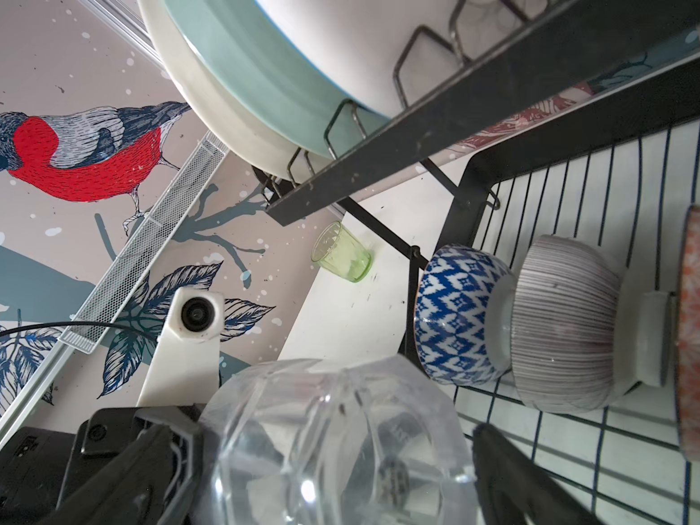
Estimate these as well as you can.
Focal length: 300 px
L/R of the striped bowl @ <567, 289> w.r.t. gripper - Right.
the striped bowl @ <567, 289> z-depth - 17 centimeters.
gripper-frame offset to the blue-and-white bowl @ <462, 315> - Right 10 centimeters, down 4 centimeters, forward 12 centimeters.
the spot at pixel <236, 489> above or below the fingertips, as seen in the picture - Below.
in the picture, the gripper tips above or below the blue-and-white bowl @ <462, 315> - Below.
